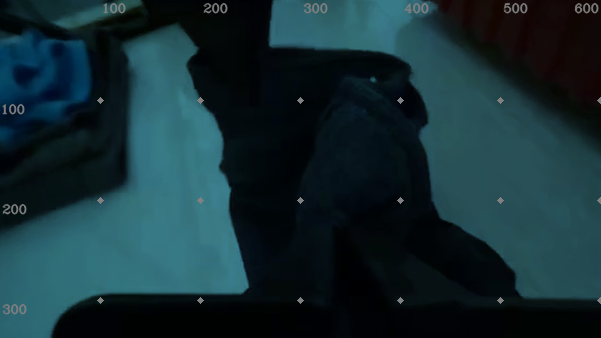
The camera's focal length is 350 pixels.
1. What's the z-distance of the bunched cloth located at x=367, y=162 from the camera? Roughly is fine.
Approximately 12 cm.
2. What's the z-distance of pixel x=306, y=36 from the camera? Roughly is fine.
Approximately 44 cm.
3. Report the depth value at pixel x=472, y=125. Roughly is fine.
Approximately 30 cm.
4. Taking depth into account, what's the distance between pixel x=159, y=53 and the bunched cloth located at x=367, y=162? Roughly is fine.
Approximately 45 cm.
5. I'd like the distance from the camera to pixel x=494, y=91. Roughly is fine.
Approximately 32 cm.
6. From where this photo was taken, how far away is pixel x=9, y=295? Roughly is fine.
Approximately 28 cm.
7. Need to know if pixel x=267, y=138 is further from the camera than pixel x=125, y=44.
No.
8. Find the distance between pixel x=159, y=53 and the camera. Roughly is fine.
Approximately 48 cm.
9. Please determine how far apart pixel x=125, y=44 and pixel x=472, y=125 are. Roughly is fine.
Approximately 49 cm.
